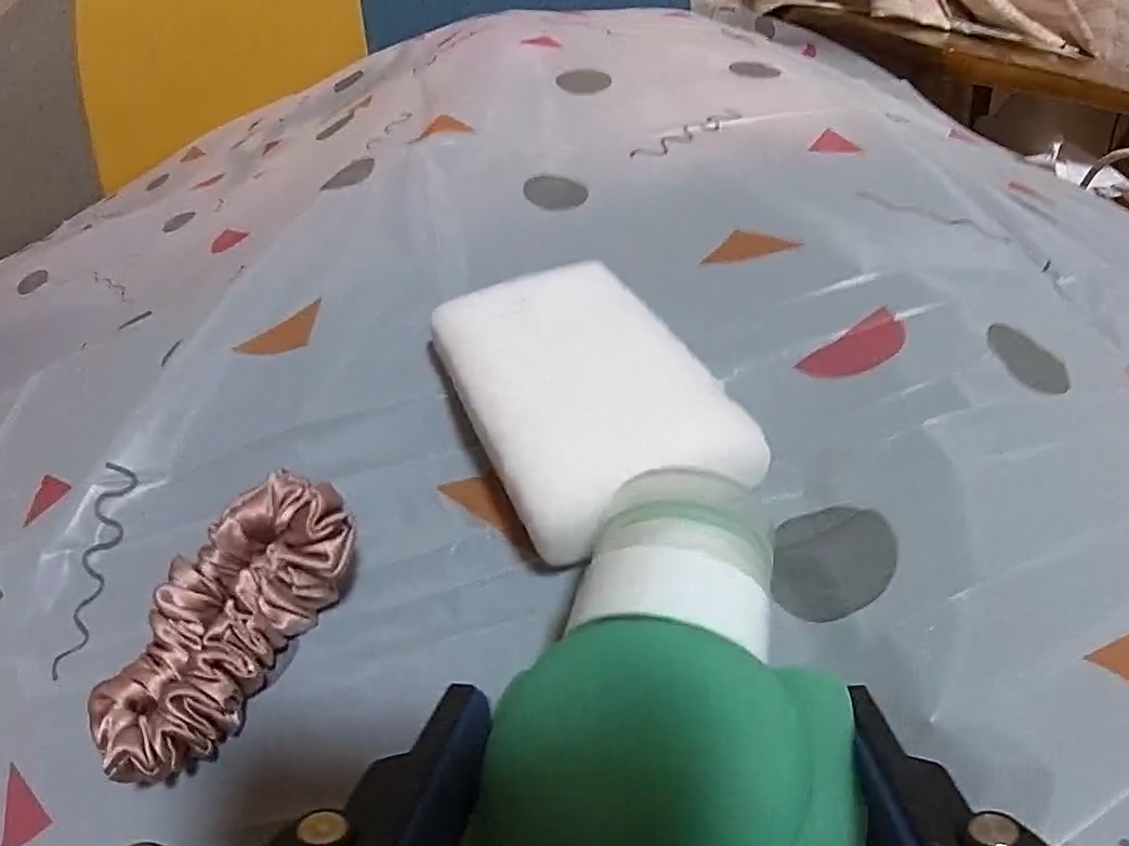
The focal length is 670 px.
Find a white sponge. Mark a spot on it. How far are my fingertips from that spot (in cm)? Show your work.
Where the fingertips would meet: at (660, 704), depth ~ 12.9 cm
White sponge: at (579, 395), depth ~ 15.5 cm
Forward = object depth - fingertip depth = 15.5 - 12.9 = 2.6 cm
Right of the fingertips ~ -1.9 cm
Down from the fingertips ~ -6.6 cm
Distance = sqrt(forward**2 + right**2 + down**2) = sqrt(2.6**2 + (-1.9)**2 + (-6.6)**2) = 7.3 cm
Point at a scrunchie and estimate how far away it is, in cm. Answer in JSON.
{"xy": [272, 566], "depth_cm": 13.1}
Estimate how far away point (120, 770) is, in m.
0.104
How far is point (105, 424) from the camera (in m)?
0.196
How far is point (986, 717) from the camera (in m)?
0.115
